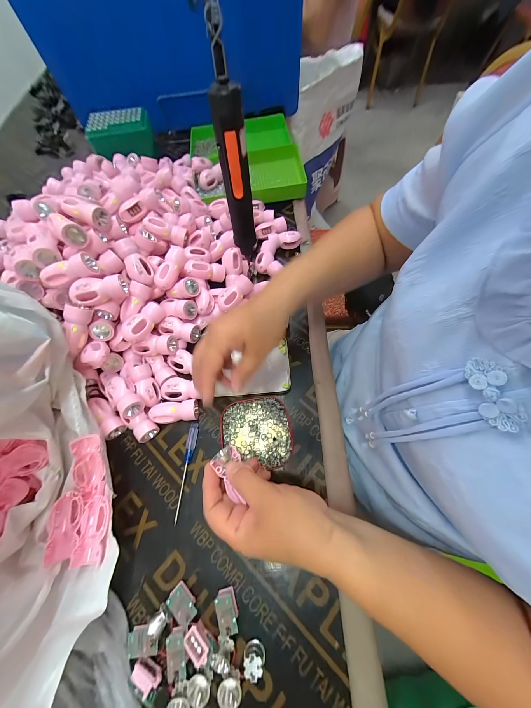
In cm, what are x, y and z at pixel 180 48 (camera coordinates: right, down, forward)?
(-17.4, -62.3, 47.2)

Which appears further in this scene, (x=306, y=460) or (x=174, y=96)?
(x=174, y=96)

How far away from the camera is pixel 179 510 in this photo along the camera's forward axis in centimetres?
30.5

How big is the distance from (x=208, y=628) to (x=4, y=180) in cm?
109.5

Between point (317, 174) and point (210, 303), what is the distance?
2.784 ft

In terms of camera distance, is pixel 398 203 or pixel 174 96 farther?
pixel 174 96

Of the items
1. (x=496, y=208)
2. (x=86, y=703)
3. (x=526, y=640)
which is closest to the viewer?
(x=496, y=208)

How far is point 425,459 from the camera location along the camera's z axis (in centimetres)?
18.7

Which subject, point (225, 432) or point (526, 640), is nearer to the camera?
point (526, 640)

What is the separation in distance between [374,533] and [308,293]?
26.2cm

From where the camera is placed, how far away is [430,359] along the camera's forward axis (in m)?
0.187

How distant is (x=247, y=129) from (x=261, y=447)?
31.54 inches

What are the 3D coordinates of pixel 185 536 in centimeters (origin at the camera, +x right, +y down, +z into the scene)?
(-10.2, 23.3, 29.5)

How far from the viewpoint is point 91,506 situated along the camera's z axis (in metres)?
0.269

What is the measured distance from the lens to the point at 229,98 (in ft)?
0.697

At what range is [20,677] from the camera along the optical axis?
0.183 m

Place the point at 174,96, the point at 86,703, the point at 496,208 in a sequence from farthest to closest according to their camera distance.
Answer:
the point at 174,96 → the point at 86,703 → the point at 496,208

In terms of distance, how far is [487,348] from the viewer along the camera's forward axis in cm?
16.5

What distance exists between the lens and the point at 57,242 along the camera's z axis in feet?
1.039

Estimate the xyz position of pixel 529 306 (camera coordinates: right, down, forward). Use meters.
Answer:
(0.166, -0.030, 0.146)

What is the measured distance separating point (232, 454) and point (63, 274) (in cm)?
31.0

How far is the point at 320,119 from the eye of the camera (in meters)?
0.775

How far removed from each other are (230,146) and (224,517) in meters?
0.372
